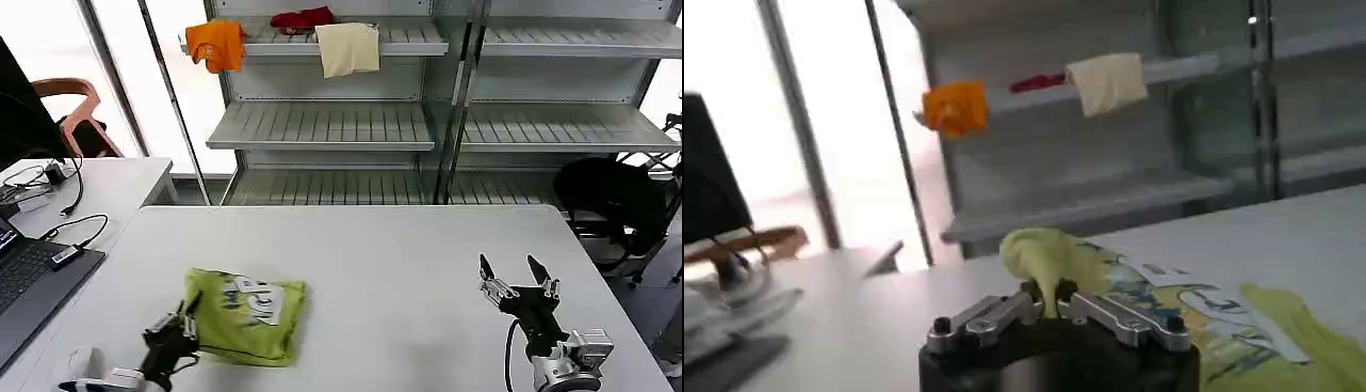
Input: Identify whichever of the spot at [929, 68] and the spot at [1317, 244] lies farther from the camera.
Output: The spot at [929, 68]
Input: how far is the spot at [1317, 244] from the spot at [1007, 177] in real life
Output: 107.2 cm
Input: how much further is the spot at [1007, 177] than the spot at [1225, 372] from the cam
Output: 114.9 cm
Input: Guess how far the spot at [812, 147] is from the lens.
Output: 162.6 cm
Input: How far away from the viewer does the spot at [1294, 356] sit?
Output: 26.8 cm
Input: what is distance between the spot at [1294, 356] and the spot at [1225, 372]
Output: 5.8 cm
